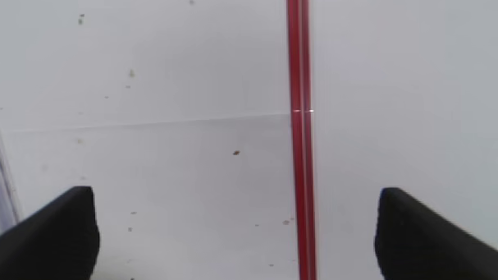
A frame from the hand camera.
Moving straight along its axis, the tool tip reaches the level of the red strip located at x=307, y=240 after 3.6 in.
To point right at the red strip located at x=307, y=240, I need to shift 1.6 in to the right and 3.3 in down.
